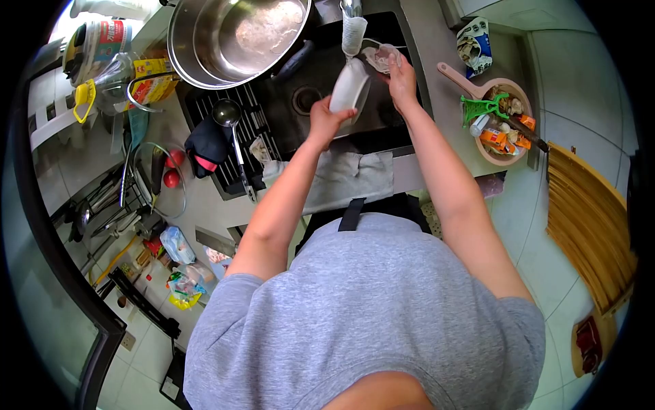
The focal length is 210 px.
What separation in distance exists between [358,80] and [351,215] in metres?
0.29

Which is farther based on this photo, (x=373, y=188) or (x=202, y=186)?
(x=202, y=186)

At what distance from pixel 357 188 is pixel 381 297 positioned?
0.39 meters

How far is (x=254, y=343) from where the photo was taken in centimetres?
14.7

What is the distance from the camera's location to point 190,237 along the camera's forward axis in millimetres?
761

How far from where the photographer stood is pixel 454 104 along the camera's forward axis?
1.379ft

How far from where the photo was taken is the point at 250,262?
288 mm

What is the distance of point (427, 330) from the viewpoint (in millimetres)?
159

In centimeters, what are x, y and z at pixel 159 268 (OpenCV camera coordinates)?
(-76.4, 30.1, 71.4)

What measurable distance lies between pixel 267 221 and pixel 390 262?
22.3 cm

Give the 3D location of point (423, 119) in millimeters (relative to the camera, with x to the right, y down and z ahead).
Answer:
(179, -151, 326)

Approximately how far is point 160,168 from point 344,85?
596mm

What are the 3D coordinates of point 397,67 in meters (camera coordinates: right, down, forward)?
(0.145, -0.268, 0.333)

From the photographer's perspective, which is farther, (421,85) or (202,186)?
(202,186)

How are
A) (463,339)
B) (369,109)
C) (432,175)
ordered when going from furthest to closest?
(369,109)
(432,175)
(463,339)

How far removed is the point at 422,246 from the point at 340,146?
20.25 inches

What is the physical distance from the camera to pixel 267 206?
1.217 feet

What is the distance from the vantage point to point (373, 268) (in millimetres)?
227

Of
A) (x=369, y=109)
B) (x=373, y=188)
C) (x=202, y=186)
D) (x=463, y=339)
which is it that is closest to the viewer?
(x=463, y=339)

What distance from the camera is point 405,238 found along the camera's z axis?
0.845 ft

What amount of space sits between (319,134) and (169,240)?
76.3 cm

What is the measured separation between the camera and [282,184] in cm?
38.1

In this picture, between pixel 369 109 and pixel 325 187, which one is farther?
pixel 369 109
